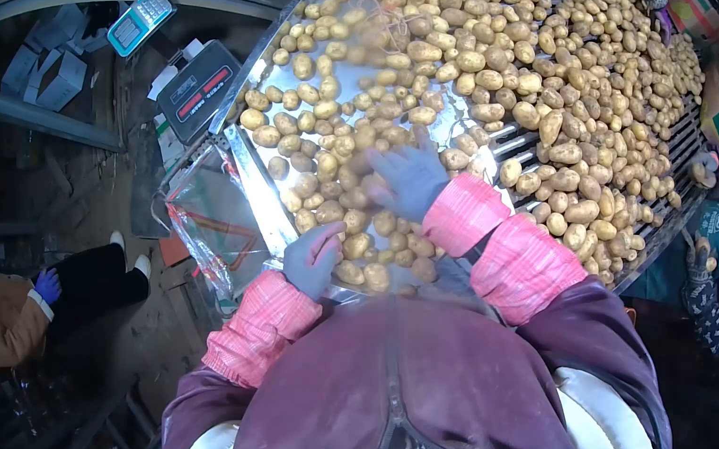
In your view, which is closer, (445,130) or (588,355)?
(588,355)

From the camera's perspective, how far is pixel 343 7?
1.592 ft

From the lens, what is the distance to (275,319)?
348 mm

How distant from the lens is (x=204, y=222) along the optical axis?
2.224ft

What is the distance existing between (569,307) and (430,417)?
198 millimetres

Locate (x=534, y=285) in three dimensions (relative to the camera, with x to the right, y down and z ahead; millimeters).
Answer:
(191, 69, 275)

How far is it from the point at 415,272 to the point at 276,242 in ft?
0.79

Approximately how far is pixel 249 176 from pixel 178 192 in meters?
0.20

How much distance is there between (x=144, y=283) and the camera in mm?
1273

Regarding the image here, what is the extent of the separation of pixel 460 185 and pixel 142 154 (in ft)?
5.18

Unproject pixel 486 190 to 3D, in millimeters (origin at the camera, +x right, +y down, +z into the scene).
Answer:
(161, -42, 344)

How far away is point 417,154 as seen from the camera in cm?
38.3

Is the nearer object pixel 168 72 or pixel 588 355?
pixel 588 355

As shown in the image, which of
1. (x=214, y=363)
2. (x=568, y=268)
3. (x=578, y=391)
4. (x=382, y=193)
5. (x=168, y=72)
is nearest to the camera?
(x=578, y=391)

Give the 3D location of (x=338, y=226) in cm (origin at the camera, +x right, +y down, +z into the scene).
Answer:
(-3.0, 0.2, 41.4)

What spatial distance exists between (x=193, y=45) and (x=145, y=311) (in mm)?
1414

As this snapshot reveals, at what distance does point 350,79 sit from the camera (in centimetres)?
50.9

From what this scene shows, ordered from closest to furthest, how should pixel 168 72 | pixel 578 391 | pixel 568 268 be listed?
pixel 578 391 < pixel 568 268 < pixel 168 72

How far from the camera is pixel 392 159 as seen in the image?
39.2cm

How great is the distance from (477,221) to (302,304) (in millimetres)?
245

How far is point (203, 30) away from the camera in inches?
47.25

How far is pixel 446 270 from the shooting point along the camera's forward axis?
468 mm

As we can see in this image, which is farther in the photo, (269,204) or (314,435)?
(269,204)
